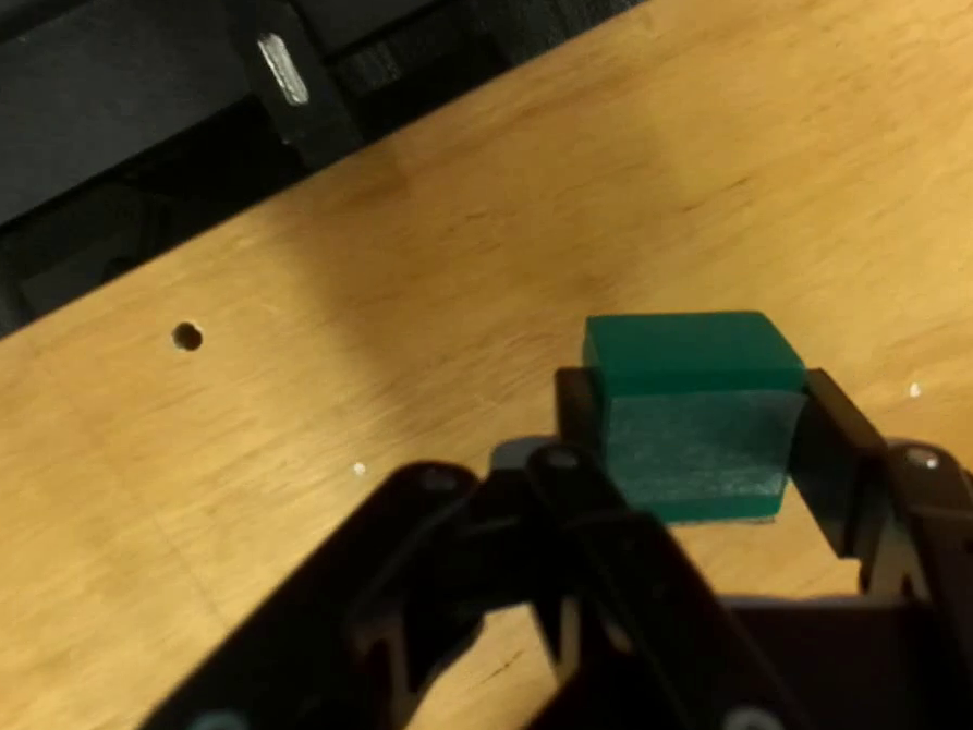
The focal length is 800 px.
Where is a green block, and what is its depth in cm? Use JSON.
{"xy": [704, 450], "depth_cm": 15.7}
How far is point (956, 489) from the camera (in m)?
0.117
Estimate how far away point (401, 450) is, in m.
0.265
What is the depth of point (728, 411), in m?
0.154
